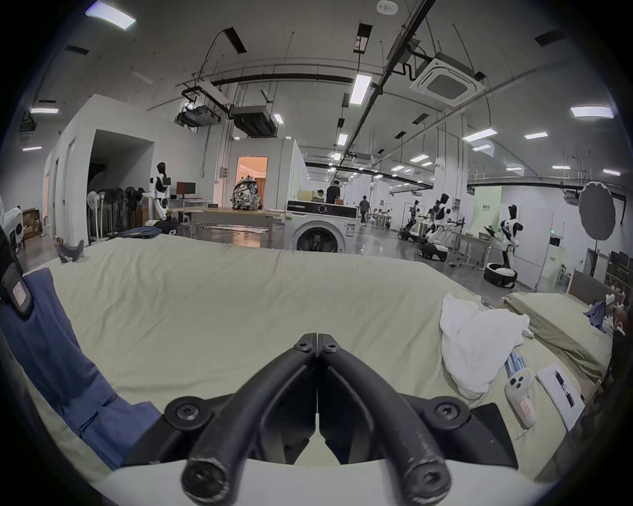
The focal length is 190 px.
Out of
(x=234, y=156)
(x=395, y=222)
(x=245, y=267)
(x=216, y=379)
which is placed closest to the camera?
(x=216, y=379)

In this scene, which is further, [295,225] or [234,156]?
[234,156]

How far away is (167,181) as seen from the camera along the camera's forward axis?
2.857m

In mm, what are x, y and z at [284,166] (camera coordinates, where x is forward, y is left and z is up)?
(5944, 1102, 2976)

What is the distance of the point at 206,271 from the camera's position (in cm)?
58.6

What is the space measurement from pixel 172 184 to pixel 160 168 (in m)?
1.853

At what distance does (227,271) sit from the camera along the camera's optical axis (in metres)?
0.621

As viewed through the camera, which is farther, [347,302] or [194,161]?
[194,161]

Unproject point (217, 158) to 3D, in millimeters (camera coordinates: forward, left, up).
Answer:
(5093, 3257, 3102)

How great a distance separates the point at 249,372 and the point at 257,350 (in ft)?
0.180

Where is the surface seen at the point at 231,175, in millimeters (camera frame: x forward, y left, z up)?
(5930, 3062, 2808)

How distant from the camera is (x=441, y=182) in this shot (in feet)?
17.375

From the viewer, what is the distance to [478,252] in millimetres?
3946

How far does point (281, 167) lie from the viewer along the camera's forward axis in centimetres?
595.6

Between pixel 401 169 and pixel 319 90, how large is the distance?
14.810ft

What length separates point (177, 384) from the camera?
0.625 feet

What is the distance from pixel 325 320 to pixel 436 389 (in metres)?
0.285

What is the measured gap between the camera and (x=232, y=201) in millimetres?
1484

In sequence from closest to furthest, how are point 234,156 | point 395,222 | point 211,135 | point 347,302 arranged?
1. point 347,302
2. point 211,135
3. point 234,156
4. point 395,222

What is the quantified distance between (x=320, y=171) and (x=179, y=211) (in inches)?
271.06

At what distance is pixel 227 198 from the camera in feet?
19.981

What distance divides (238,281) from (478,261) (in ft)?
19.025
